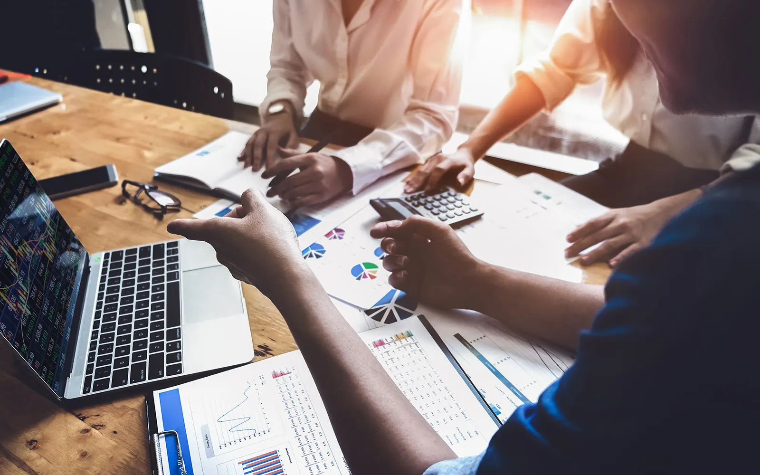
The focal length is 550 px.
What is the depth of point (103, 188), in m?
0.86
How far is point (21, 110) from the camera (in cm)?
109.4
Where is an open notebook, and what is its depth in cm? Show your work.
Pixel: (219, 169)
Edge pixels: (156, 168), (328, 153)
Size in pixels = sqrt((328 - 156)^2 + (168 - 153)^2) = 173 px
Real size ≈ 27.1 cm
Distance from the camera = focal length * real size / size in pixels = 550 * 27.1 / 173 = 86.2 cm
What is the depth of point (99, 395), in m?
0.55
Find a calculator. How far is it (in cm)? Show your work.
Pixel: (429, 206)
Edge pixels: (369, 203), (482, 211)
Size in pixels = sqrt((482 - 369)^2 + (211 - 203)^2) = 113 px
Real size ≈ 15.8 cm
Distance from the camera = focal length * real size / size in pixels = 550 * 15.8 / 113 = 76.9 cm
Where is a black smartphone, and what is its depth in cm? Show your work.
Pixel: (80, 182)
Edge pixels: (43, 189), (118, 175)
Size in pixels = sqrt((118 - 43)^2 + (189 - 175)^2) = 76 px
Real size ≈ 11.9 cm
Distance from the camera = focal length * real size / size in pixels = 550 * 11.9 / 76 = 86.1 cm
